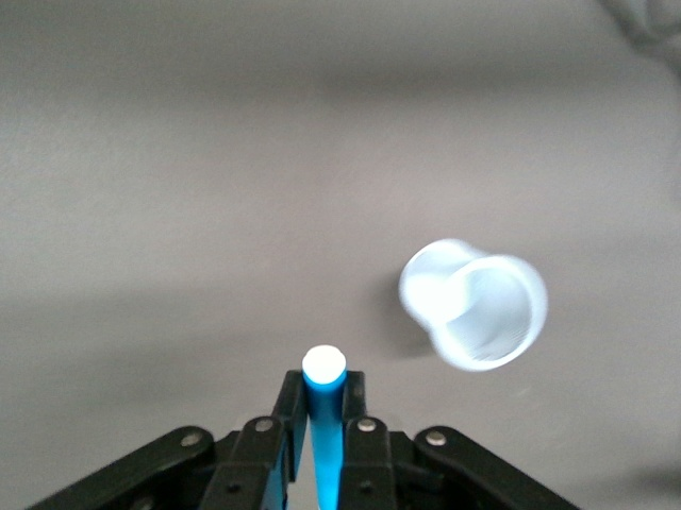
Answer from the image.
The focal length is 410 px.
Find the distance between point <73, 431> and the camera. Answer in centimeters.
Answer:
Estimated at 38.0 cm.
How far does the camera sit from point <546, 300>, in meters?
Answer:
Estimated at 0.432 m.
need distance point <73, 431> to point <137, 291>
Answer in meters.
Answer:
approx 0.148 m
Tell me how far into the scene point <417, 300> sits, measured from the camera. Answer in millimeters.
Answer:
Roughly 406 mm.
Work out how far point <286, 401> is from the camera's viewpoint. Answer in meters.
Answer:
Close to 0.138 m.
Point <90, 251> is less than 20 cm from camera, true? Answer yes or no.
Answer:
no
